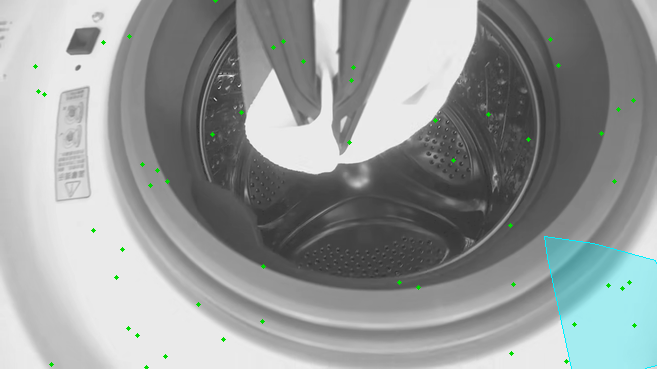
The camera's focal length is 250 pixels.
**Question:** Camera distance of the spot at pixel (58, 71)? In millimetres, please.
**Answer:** 155 mm

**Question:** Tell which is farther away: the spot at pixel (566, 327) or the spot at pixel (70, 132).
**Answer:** The spot at pixel (70, 132)

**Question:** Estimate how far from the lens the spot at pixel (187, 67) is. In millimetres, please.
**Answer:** 173 mm

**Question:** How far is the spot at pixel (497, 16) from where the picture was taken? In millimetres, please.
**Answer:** 205 mm

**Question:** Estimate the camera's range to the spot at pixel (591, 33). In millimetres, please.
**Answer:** 150 mm

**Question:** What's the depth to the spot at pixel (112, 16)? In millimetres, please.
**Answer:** 163 mm

